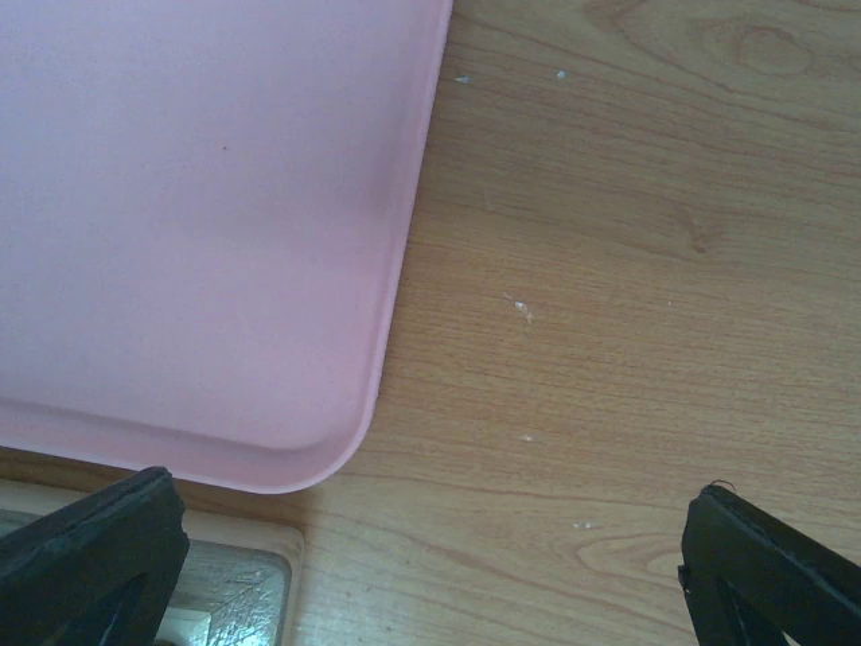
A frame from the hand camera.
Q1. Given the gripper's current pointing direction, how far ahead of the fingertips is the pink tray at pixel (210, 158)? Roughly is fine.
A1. 12 cm.

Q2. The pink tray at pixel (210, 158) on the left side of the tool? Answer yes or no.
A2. Yes.

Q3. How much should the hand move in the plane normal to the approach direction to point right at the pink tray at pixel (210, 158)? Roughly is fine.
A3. Left 8 cm / up 4 cm.

